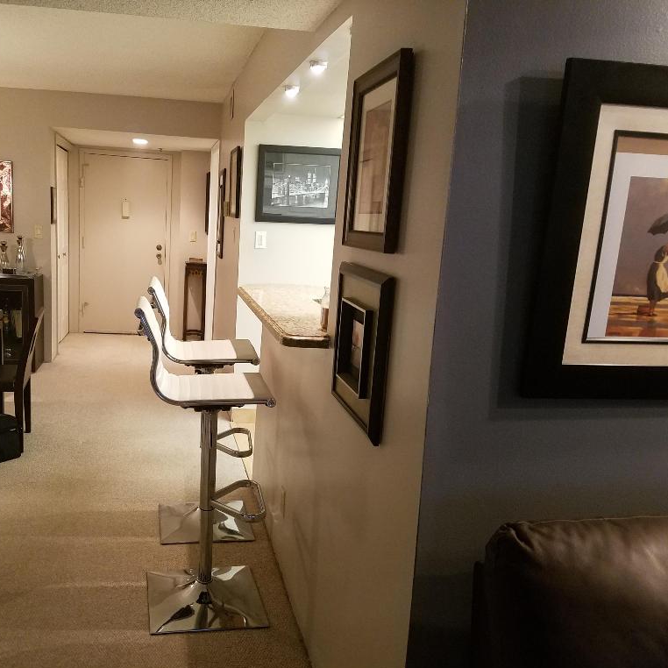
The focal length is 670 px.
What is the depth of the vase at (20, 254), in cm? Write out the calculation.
Opposite edges: (20, 235), (20, 273)
Physical size ≈ 33.1 cm
Size in the image = 273 - 235 = 38 px
Distance from the camera = focal length * physical size / size in the image = 670 * 33.1 / 38 = 583.6 cm
